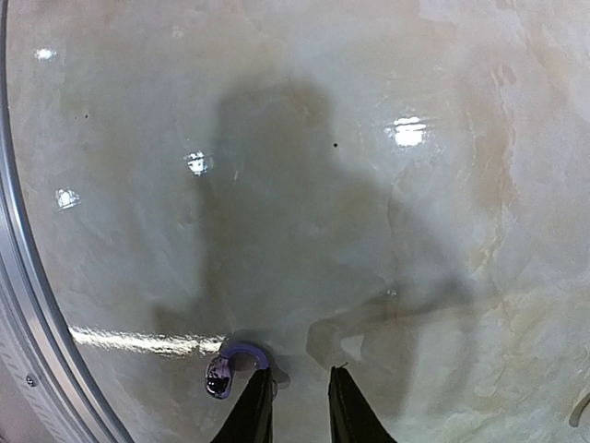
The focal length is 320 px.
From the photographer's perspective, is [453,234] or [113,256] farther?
[113,256]

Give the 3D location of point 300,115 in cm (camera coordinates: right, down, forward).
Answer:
(0.1, -3.2, 9.4)

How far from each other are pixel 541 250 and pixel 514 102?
0.054 m

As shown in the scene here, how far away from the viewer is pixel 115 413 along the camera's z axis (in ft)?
0.505

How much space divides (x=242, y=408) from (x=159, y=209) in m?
0.075

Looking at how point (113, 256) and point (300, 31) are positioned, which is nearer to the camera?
point (300, 31)

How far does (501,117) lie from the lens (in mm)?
84

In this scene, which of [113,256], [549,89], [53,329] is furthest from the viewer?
[53,329]

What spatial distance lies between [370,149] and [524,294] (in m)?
0.082

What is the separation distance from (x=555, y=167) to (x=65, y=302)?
229 millimetres

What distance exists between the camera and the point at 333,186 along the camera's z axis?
0.098 m

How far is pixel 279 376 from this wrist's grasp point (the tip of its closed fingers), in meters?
0.032

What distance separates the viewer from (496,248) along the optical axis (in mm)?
95

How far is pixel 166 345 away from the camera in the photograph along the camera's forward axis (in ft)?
0.417

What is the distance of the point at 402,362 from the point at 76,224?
151mm

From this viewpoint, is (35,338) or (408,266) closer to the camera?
(408,266)

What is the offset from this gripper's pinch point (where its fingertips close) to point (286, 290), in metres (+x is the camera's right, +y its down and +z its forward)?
(-0.005, -0.028, 0.017)

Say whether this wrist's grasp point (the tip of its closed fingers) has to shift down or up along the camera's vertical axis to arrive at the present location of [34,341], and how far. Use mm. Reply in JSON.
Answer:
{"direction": "down", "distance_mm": 29}

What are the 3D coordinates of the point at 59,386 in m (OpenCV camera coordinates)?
(-0.171, 0.120, 0.160)

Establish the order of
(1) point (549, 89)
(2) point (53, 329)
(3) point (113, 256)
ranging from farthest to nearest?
(2) point (53, 329) → (3) point (113, 256) → (1) point (549, 89)

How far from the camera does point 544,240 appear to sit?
9.1 cm

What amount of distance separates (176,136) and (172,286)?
0.058 meters

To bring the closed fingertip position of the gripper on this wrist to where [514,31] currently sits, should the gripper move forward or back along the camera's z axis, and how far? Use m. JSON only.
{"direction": "back", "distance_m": 0.018}

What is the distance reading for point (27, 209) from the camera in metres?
0.122

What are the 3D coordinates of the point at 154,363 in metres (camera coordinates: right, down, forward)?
(-0.069, 0.069, 0.132)

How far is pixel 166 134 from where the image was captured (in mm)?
102

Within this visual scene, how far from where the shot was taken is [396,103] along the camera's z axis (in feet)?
0.291
